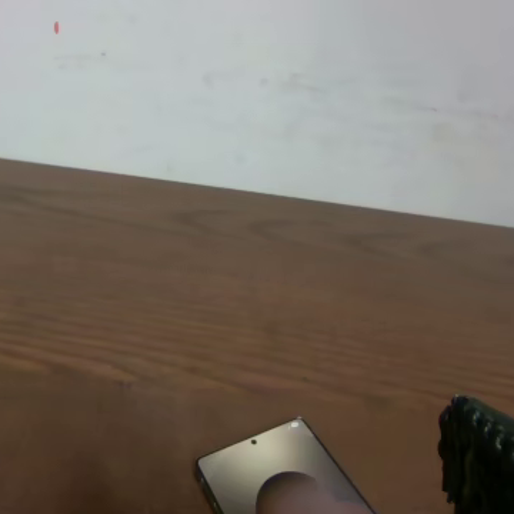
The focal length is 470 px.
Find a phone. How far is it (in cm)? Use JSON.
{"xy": [273, 476], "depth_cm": 25.9}
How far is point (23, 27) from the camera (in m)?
0.528
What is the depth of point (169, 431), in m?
0.286
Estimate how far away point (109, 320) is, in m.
0.366
